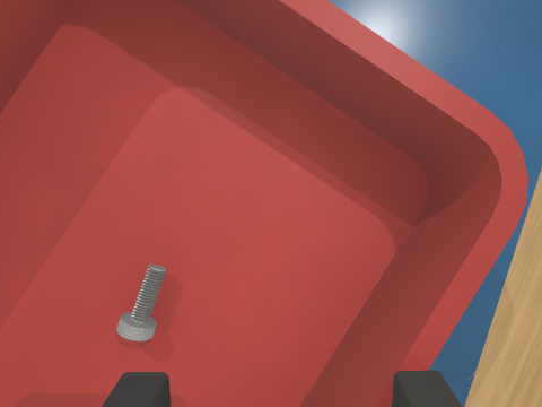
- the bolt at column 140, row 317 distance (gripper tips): 5.4 centimeters
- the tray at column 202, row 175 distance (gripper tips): 7.2 centimeters
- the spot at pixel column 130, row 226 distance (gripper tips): 7.3 centimeters
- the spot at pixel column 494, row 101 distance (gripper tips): 12.3 centimeters
